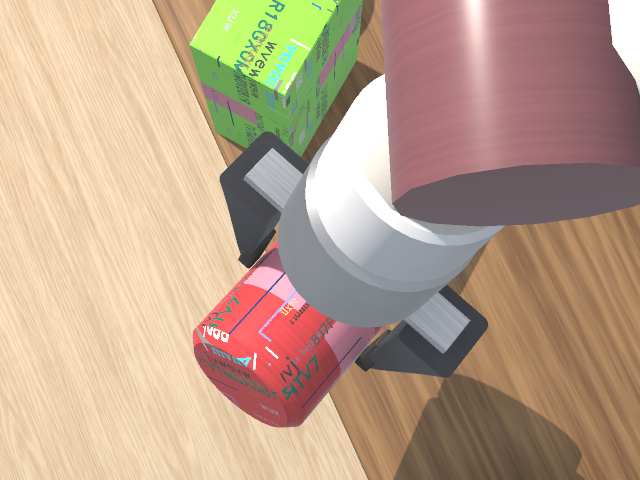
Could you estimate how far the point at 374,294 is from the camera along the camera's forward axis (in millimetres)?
471

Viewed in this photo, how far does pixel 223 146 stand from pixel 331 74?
4.15 inches

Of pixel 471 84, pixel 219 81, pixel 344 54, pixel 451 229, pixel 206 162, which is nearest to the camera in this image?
pixel 471 84

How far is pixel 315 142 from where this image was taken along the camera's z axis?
0.810m

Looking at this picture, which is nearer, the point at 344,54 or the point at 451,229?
the point at 451,229

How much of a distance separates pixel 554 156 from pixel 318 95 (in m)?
0.433

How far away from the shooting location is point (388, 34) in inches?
14.33

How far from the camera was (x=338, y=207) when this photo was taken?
44.0 centimetres

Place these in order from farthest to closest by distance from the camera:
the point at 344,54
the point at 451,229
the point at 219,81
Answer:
the point at 344,54, the point at 219,81, the point at 451,229

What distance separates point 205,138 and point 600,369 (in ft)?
3.211

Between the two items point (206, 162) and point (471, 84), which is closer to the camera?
point (471, 84)

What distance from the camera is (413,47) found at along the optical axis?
0.346 metres

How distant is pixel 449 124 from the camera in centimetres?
33.1

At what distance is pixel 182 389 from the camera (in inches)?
62.69

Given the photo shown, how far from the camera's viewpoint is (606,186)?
1.146 feet

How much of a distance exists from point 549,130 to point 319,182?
0.490ft

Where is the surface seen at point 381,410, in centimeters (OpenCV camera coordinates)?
(4.1, 11.5, 77.4)

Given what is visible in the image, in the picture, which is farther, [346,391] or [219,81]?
[346,391]

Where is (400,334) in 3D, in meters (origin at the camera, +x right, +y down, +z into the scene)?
(0.037, 0.043, 0.525)

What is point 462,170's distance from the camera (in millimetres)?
327

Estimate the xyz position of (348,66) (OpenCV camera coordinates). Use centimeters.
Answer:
(2.0, -12.0, 80.0)

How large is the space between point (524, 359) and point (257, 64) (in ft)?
0.939

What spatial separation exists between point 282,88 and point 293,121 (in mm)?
68
